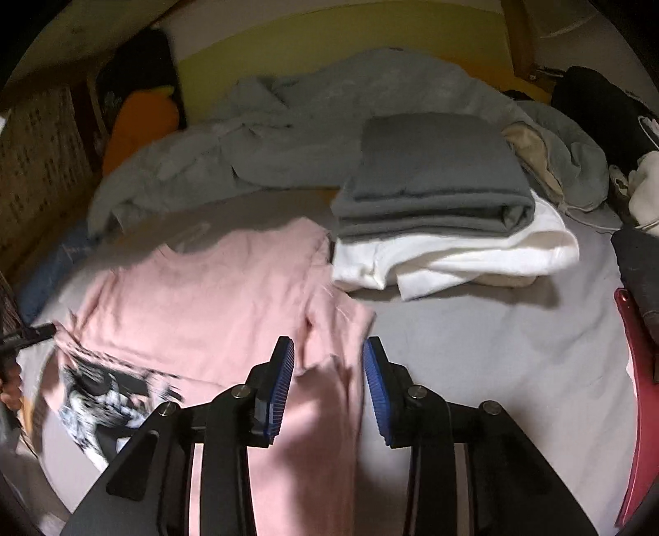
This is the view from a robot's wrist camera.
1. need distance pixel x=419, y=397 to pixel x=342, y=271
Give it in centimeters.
I'd say 14 centimeters.
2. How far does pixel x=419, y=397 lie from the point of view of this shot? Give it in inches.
I'd say 3 inches.
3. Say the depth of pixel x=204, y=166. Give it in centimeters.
Its depth is about 51 centimeters.
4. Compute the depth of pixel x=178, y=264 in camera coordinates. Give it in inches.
I'd say 13 inches.
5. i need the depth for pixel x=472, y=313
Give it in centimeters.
The depth is 17 centimeters.
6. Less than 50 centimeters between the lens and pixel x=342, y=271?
yes
